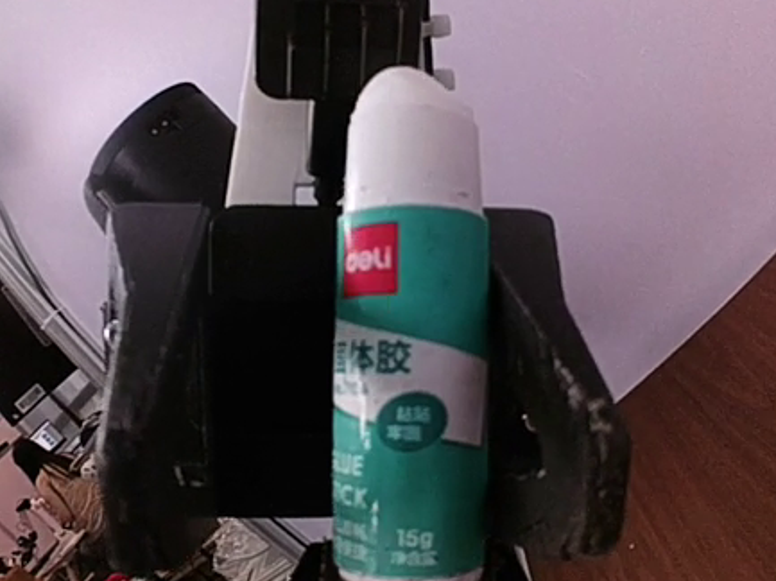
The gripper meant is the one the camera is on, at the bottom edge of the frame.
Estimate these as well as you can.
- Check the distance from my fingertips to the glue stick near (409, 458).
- Distance is 2.8 centimeters.
